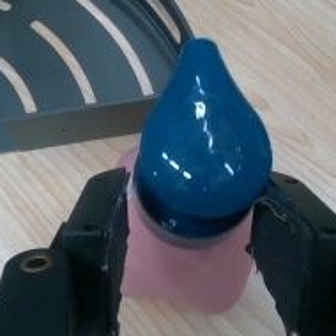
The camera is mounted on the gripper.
[request] Let me know the depth of the surface at (320, 119). No need to be exact. Answer in a sentence.
[reply] The camera is separated from the surface at (320, 119) by 27 cm.
[request] In this image, which is closer: the surface at (276, 80) or the surface at (232, 124)? Answer in a sentence.
[reply] For the surface at (276, 80) versus the surface at (232, 124), closer to the camera is the surface at (232, 124).
[request] How far is the surface at (6, 44) from where the picture was taken? No need to be exact. Answer in a sentence.
[reply] Along the camera's viewing axis, the surface at (6, 44) is 27 cm out.
[request] Figure out whether the surface at (59, 37) or the surface at (114, 186) is nearer the camera. Answer in a sentence.
[reply] In the comparison between the surface at (114, 186) and the surface at (59, 37), the closer to the camera is the surface at (114, 186).
[request] how far the surface at (114, 186) from the surface at (238, 103)
No need to be exact. Answer in a sentence.
[reply] A string stretched from the surface at (114, 186) to the surface at (238, 103) would measure 4 cm.
[request] Depth estimate for the surface at (238, 103), please. No need to be exact. Answer in a sentence.
[reply] Relative to the camera, the surface at (238, 103) sits at a depth of 9 cm.
